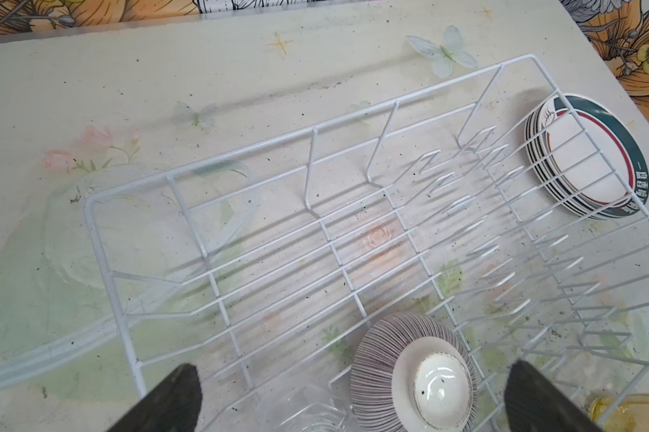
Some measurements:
> Please find the distance between the bowl @ <412, 371> and the gripper's fingertips. A rough figure will do.
19 cm
> Fingertips to the dish rack @ <392, 208>: how far? A rough figure will do.
31 cm
